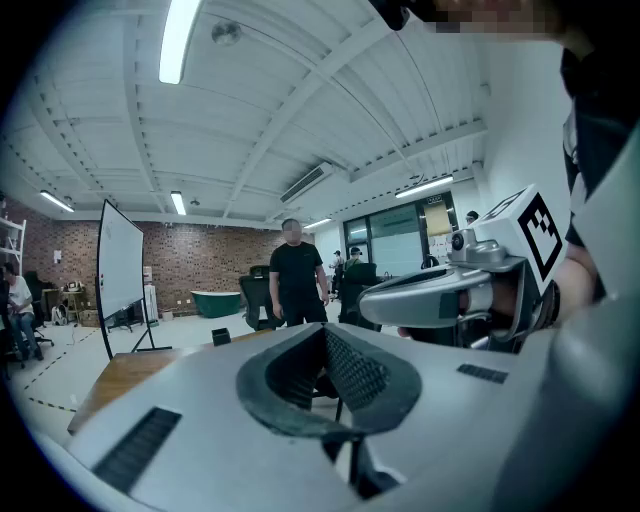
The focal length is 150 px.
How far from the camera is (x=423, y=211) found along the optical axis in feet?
12.079

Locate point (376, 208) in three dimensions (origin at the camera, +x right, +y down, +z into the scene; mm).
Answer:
(1772, -1400, 4562)

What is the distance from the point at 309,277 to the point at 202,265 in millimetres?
3796

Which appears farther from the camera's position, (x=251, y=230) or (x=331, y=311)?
(x=251, y=230)

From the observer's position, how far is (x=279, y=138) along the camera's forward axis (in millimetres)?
1832

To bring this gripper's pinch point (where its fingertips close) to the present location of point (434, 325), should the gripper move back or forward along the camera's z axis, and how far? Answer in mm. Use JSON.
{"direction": "back", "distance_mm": 25}

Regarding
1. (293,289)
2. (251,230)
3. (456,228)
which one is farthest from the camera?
(251,230)

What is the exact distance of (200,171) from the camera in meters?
2.159

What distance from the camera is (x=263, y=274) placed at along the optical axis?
5.552ft

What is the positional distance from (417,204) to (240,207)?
201.88 inches

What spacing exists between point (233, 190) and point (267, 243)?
2409 mm

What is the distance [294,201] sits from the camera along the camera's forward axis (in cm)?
339.0

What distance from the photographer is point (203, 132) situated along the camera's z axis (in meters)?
1.373

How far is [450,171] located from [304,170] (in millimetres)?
3400

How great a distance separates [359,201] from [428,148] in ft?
9.230

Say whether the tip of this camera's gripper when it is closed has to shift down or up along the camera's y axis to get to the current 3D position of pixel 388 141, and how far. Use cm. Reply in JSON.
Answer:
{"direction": "up", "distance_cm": 183.8}

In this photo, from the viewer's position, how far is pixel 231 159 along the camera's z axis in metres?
2.077

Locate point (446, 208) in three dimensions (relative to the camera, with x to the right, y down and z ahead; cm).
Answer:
(329.1, -114.9, 321.1)

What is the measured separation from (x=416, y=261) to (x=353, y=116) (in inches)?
151.34

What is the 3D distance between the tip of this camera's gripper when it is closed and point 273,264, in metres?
1.442

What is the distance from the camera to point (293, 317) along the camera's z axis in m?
1.467

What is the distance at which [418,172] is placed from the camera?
285.7cm

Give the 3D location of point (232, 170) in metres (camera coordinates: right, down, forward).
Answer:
(-1.647, -1.526, 2.378)

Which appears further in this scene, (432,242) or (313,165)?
(432,242)

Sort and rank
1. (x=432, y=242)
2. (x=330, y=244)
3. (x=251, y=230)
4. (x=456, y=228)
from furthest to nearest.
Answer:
(x=330, y=244)
(x=251, y=230)
(x=432, y=242)
(x=456, y=228)

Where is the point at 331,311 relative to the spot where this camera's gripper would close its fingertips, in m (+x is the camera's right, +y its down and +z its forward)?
(0.258, 1.448, 3.549)

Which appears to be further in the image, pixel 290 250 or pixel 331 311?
pixel 331 311
